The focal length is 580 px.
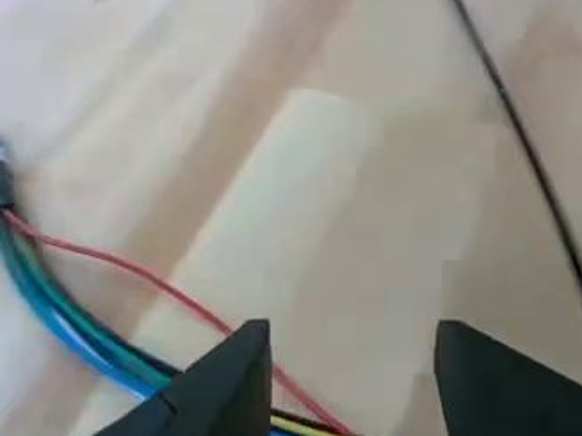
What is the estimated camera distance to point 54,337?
208mm

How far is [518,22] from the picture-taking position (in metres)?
0.266

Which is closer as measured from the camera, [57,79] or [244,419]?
[244,419]

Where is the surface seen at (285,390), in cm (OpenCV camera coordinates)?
(-0.2, 5.6, 18.3)

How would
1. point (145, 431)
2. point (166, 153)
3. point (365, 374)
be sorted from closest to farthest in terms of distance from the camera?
point (145, 431), point (365, 374), point (166, 153)

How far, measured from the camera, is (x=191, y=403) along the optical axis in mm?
71

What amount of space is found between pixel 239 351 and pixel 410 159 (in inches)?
6.21

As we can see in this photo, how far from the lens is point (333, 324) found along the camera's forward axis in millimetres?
196

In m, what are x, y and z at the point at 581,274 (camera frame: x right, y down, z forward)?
(0.098, 0.019, 0.192)

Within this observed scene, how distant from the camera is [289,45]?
0.280 meters

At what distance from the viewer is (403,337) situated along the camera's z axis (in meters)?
0.190

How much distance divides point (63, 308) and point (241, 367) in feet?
0.474

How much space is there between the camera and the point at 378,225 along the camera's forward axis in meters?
0.215

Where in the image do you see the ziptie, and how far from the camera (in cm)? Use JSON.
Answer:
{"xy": [543, 191], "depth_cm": 21.1}

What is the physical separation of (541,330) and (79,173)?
19.4 cm

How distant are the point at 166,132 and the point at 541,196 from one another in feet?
0.520

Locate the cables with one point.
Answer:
(113, 346)

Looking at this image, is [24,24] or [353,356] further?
[24,24]

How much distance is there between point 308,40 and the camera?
0.280 meters
